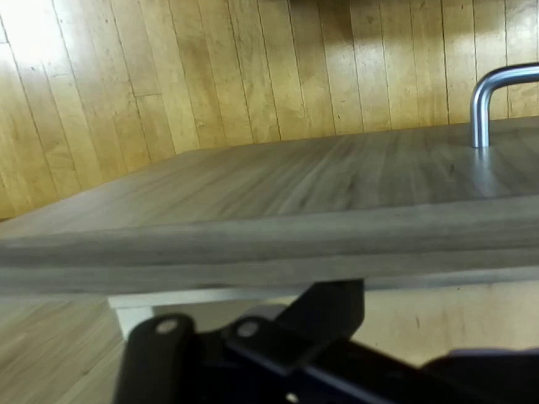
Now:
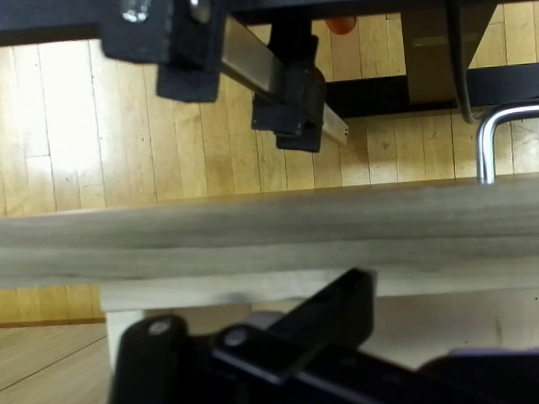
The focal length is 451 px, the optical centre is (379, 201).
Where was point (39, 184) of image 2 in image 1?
[4, 75]
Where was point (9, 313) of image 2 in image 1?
[2, 209]
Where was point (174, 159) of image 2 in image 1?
[144, 42]
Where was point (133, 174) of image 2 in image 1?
[103, 60]
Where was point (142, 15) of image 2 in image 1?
out of view
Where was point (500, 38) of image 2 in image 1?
out of view
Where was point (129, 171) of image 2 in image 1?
[98, 58]
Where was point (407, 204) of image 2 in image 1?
moved
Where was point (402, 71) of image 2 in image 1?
out of view
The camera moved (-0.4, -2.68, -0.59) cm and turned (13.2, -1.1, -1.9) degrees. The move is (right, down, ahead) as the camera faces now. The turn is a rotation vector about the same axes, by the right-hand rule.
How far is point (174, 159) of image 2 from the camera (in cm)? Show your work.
In image 1: (144, 42)
Lens distortion: small
Without the rotation = (144, 42) rotated by (-13.2, 1.1, 1.9) degrees = (170, 146)
Shift in y = 146 − 159 = -13 px
Pixels from centre = 146 − 201 = -55 px
Depth = (focal length × move down − pixels from centre × move ahead) ÷ shift = (451 × (-2.68) − (-55) × (-0.59)) ÷ (-13) = (-1208.68 − 32.45) ÷ (-13) = -1241.13 ÷ (-13) = 95.5 cm
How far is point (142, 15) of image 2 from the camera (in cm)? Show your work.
In image 1: out of view, so can't triangulate
Depth by eye ≈ 10.0 cm
